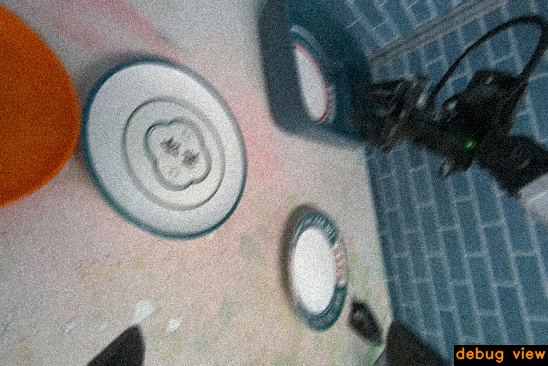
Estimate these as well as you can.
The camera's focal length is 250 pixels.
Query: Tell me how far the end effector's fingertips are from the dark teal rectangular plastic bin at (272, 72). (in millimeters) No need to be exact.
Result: 385 mm from the fingertips.
